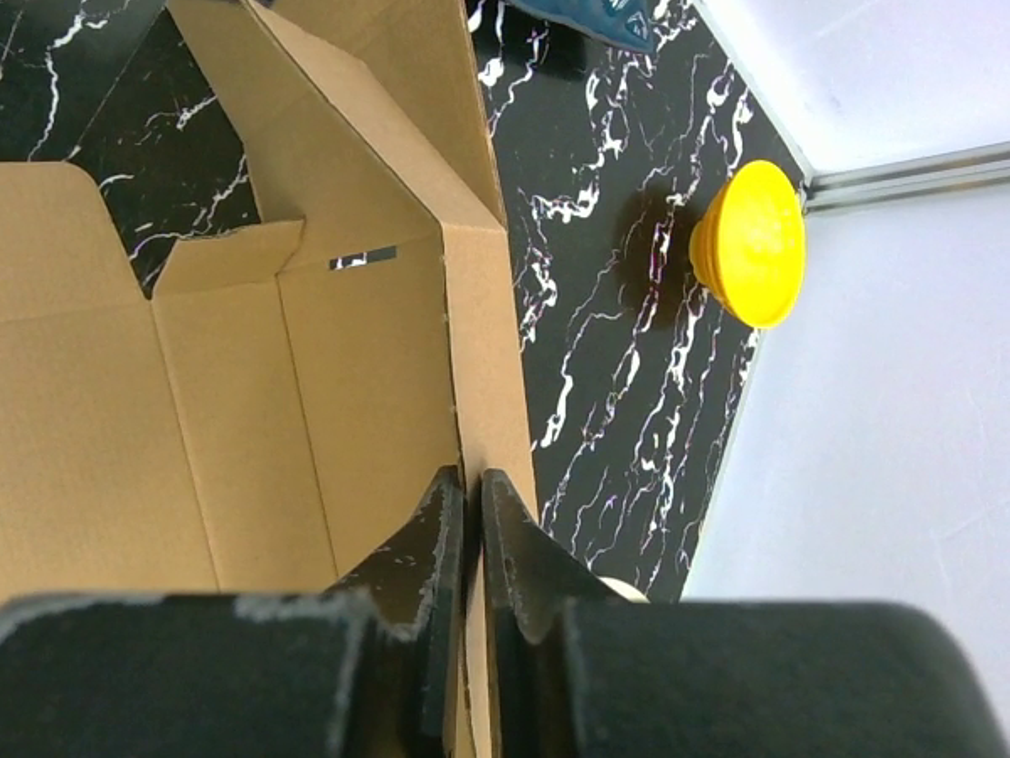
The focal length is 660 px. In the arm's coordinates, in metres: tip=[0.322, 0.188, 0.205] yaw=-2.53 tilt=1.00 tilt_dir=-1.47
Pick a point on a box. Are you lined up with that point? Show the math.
Box: at (229, 433)
Going straight down, the gripper lands at: (220, 425)
Error right in the picture ≈ 0.004 m
Error up in the picture ≈ -0.004 m
Picture right, in the arm's axes = (cos(yaw), sin(yaw)) = (cos(-2.53), sin(-2.53)) = (-0.819, -0.574)
Picture up, in the arm's axes = (-sin(yaw), cos(yaw)) = (0.574, -0.819)
Move = error right × picture right + error up × picture up = 0.004 × (-0.819, -0.574) + (-0.004) × (0.574, -0.819) = (-0.006, 0.001) m
New position = tip + move = (0.322, 0.188) + (-0.006, 0.001) = (0.316, 0.189) m
Length of the move = √((-0.006)² + 0.001²) = 0.006 m
Lined up (within 0.02 m)? 0.006 < 0.02, so yes
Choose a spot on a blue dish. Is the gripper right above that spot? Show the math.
Blue dish: at (608, 12)
Going straight down, the gripper lands at: (220, 425)
Error right in the picture ≈ 0.241 m
Error up in the picture ≈ 0.253 m
Picture right, in the arm's axes = (cos(yaw), sin(yaw)) = (cos(-2.53), sin(-2.53)) = (-0.819, -0.574)
Picture up, in the arm's axes = (-sin(yaw), cos(yaw)) = (0.574, -0.819)
Move = error right × picture right + error up × picture up = 0.241 × (-0.819, -0.574) + 0.253 × (0.574, -0.819) = (-0.052, -0.346) m
New position = tip + move = (0.322, 0.188) + (-0.052, -0.346) = (0.270, -0.158) m
Length of the move = √((-0.052)² + (-0.346)²) = 0.350 m
Lined up (within 0.02 m)? 0.350 ≥ 0.02, so no
